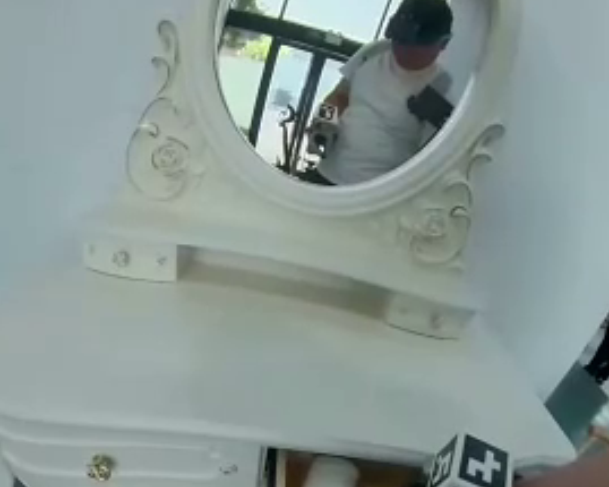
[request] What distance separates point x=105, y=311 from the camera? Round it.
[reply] 50 centimetres
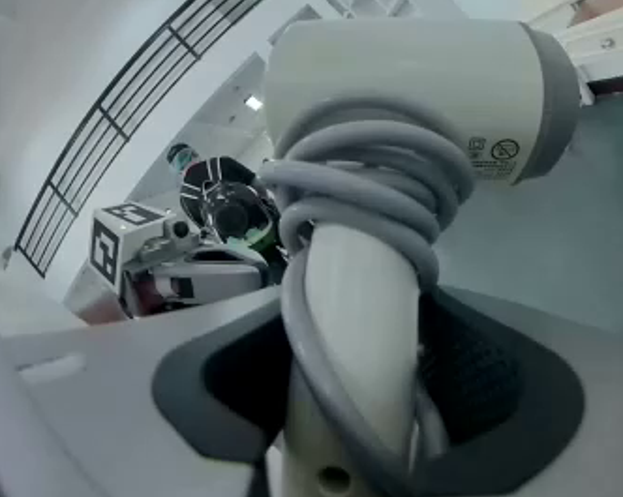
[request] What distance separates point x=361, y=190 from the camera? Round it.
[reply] 9 centimetres
